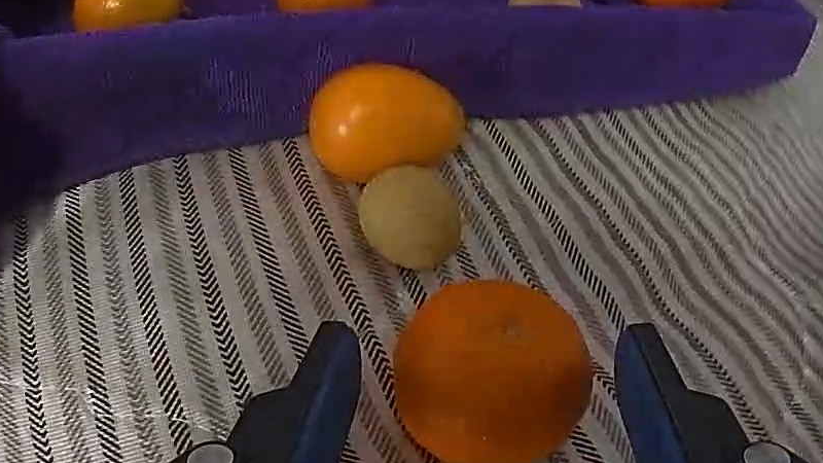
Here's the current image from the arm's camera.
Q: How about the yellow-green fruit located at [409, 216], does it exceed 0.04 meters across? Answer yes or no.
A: No.
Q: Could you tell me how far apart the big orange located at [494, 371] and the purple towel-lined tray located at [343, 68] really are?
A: Roughly 9.1 centimeters.
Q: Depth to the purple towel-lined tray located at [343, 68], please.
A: Roughly 16.2 centimeters.
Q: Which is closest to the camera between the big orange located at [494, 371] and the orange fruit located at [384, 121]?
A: The big orange.
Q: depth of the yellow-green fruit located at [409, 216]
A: Roughly 14.4 centimeters.
